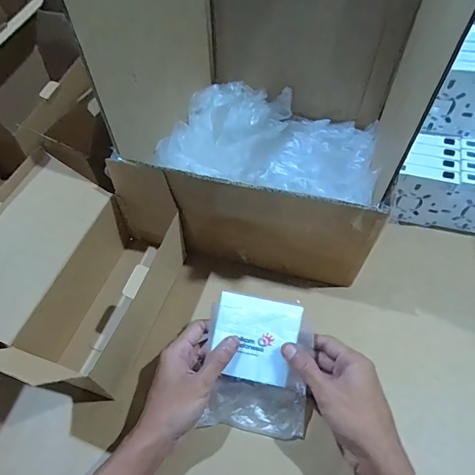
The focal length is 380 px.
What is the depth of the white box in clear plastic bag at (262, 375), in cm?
39.4
